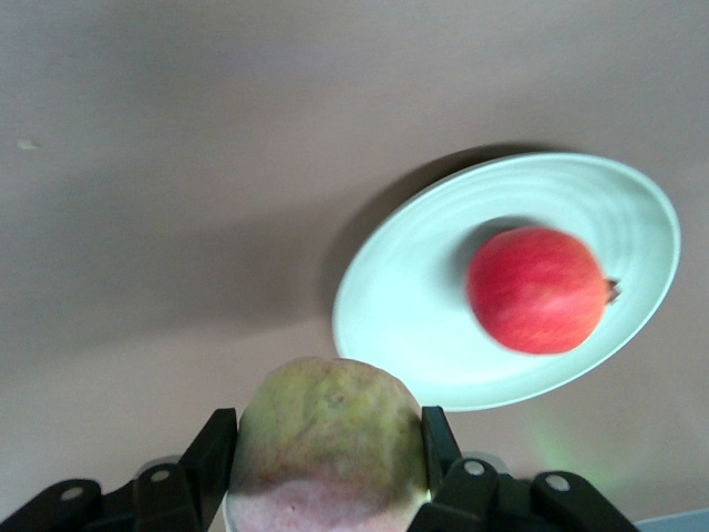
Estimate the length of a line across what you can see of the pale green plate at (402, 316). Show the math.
Physical size ≈ 22.7 cm
Edges: (337, 348), (675, 212)
Apparent size = √((675 − 337)² + (348 − 212)²) = 364 px
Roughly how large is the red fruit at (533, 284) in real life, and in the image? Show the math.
Physical size ≈ 7.5 cm
Edges: (503, 233), (572, 348)
Apparent size = √((572 − 503)² + (348 − 233)²) = 134 px
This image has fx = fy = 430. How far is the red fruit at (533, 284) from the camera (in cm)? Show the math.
Distance = focal length × physical size ÷ apparent size = 430 × 7.5 ÷ 134 = 24.1 cm
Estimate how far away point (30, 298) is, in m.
0.275
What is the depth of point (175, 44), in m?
0.194
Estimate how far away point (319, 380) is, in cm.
16.2
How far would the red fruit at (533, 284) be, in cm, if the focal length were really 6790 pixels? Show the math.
Distance = focal length × physical size ÷ apparent size = 6790 × 7.5 ÷ 134 = 380.0 cm
